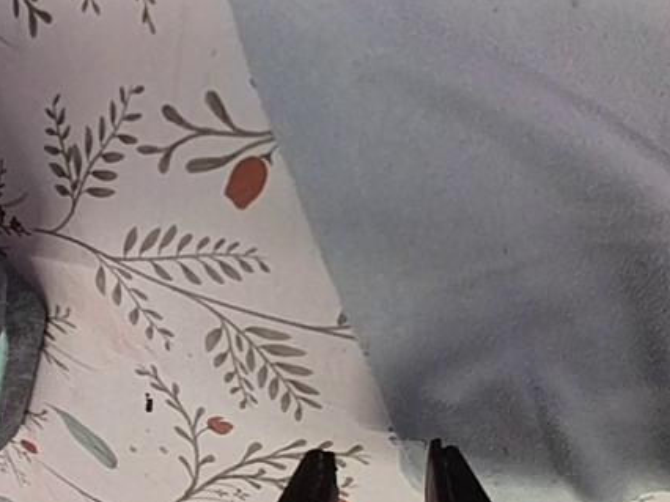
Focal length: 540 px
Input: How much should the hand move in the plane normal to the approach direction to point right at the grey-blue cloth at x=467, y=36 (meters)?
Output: It's 0.015 meters right and 0.074 meters up.
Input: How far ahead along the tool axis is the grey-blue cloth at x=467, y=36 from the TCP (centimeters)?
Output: 2.7 centimeters ahead.
